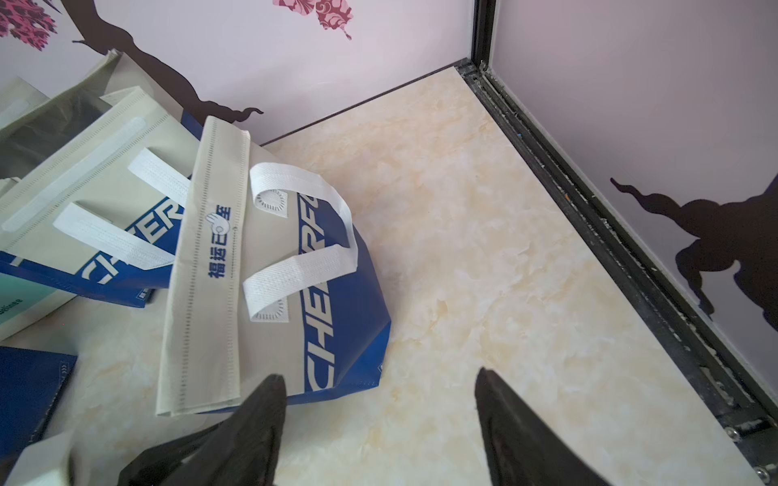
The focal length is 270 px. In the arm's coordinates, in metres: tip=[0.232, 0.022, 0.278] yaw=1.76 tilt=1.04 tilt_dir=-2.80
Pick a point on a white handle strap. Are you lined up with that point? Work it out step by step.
White handle strap: pixel (304, 270)
Going straight down, the gripper lands at: (437, 407)
Gap right in the image: about -0.078 m
Gap up in the image: about 0.079 m
Image right, in the arm's axes = (cos(yaw), sin(yaw)) = (cos(1.76), sin(1.76)) = (-0.188, 0.982)
Image up, in the arm's axes = (-sin(yaw), cos(yaw)) = (-0.982, -0.188)
Move = gap right * image right + gap up * image up = -0.078 * (-0.188, 0.982) + 0.079 * (-0.982, -0.188) = (-0.063, -0.091) m
Goal = tip + move = (0.232, 0.022) + (-0.063, -0.091) = (0.169, -0.069) m
Distance to move = sqrt((-0.063)^2 + (-0.091)^2) = 0.111 m
Lined up (within 0.02 m)? 0.111 >= 0.02, so no
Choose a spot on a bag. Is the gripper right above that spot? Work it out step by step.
Bag: pixel (71, 147)
Going straight down, the gripper lands at: (437, 407)
Gap right in the image: about -0.310 m
Gap up in the image: about 0.195 m
Image right, in the arm's axes = (cos(yaw), sin(yaw)) = (cos(1.76), sin(1.76)) = (-0.188, 0.982)
Image up, in the arm's axes = (-sin(yaw), cos(yaw)) = (-0.982, -0.188)
Move = gap right * image right + gap up * image up = -0.310 * (-0.188, 0.982) + 0.195 * (-0.982, -0.188) = (-0.133, -0.341) m
Goal = tip + move = (0.232, 0.022) + (-0.133, -0.341) = (0.099, -0.319) m
Distance to move = sqrt((-0.133)^2 + (-0.341)^2) = 0.366 m
Lined up (within 0.02 m)? 0.366 >= 0.02, so no
